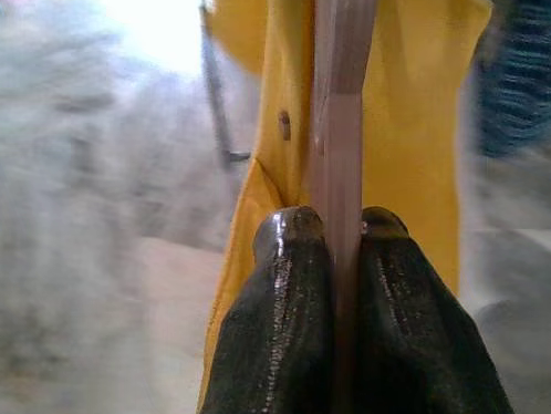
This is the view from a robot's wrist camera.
**Question:** I want to know how far point <509, 204> is from the camera. I need it in cm. Round it.
**Answer:** around 94 centimeters

**Question:** Depth estimate for point <302, 310>, please. I need it in cm. Round it.
**Answer:** around 6 centimeters

**Question:** Order point <29, 375> and point <147, 173> by distance to the camera: which is closest?
**Answer:** point <29, 375>

**Question:** Depth of point <178, 401> from the viewer, in cm? Round it.
**Answer:** around 77 centimeters

**Question:** Find the real distance, not the image one, between point <178, 401> and point <302, 310>. I need it in cm. Round it.
**Answer:** around 80 centimeters

**Question:** Is distance camera to point <82, 401> smaller than 50 centimeters? True or false?
**Answer:** false

